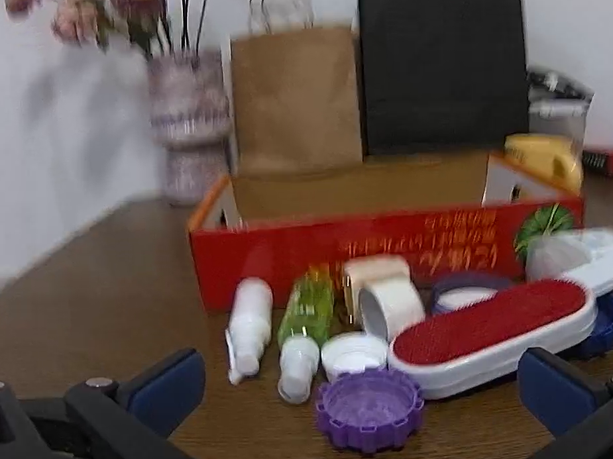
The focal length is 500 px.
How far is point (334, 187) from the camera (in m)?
0.58
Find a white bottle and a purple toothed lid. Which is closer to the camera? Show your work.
White bottle: pixel (249, 331), depth: about 30.0 cm
Purple toothed lid: pixel (366, 412), depth: about 22.4 cm
Comparison: 22.4 < 30.0
Answer: purple toothed lid
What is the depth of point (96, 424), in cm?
7.4
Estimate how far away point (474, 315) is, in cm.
27.9
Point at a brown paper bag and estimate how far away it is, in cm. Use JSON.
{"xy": [297, 118], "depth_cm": 74.8}
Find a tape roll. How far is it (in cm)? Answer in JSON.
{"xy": [389, 304], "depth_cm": 29.4}
